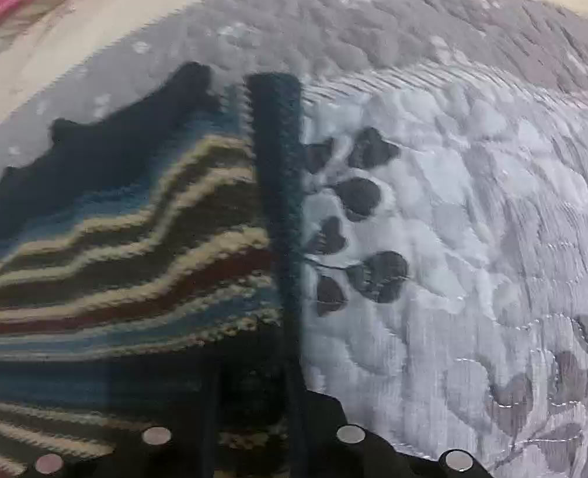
Input: If you measured straight from the surface at [274, 235] to the surface at [18, 83] with a ruler, what would you get? Give it in mm. Roughly is fine.
Output: 510 mm
Input: Which one is closer to the lens, the surface at [37, 419] or the surface at [18, 83], in this image?
Output: the surface at [37, 419]
Input: What's the distance between the surface at [230, 184] and the surface at [37, 419]? Give it in mm. Roughly is fine.
Output: 175 mm
Input: Tell me the distance from the viewpoint to the surface at [230, 184]. Give it in mm. Roughly is fine.
Output: 147 mm
Input: Tell me the distance from the viewpoint to the surface at [298, 405]. Give it in mm. Roughly is fine.
Output: 86 mm
Input: distance from camera to the surface at [13, 444]? Give it in mm. Roughly is fine.
Output: 144 mm
Input: Looking at this photo, what's the depth of the surface at [525, 456]? Give it in mm. Roughly is fine.
Output: 98 mm
Input: What is the distance between the surface at [298, 405] and the surface at [525, 456], measured point to point? Give it in mm. Roughly is fine.
Output: 99 mm
